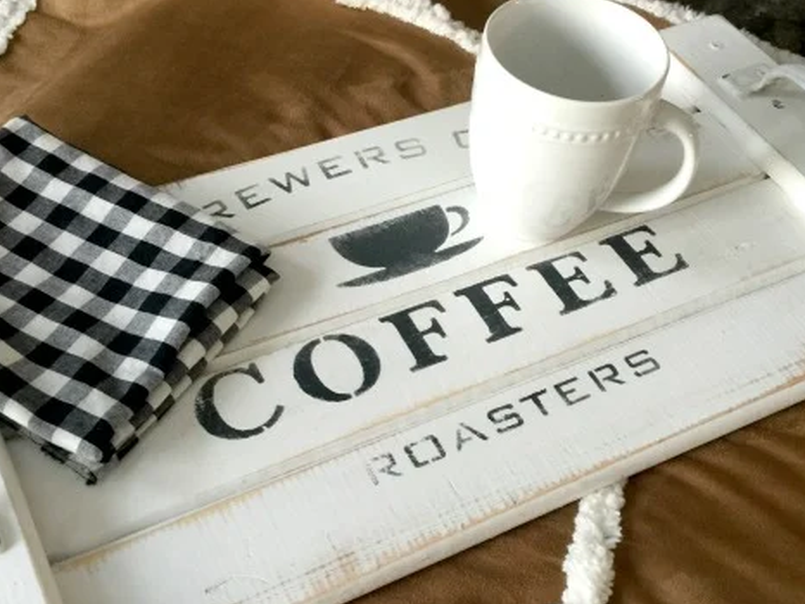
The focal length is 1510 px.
Estimate depth: the mug rim located at column 586, row 4. I need it in millimeters. Say it as you would aloud.
Answer: Seven hundred five millimetres
Planning a pinch grasp on the mug handle located at column 676, row 182: how wide is it, in millimeters? Say it as you would aloud.
Answer: Thirty-two millimetres
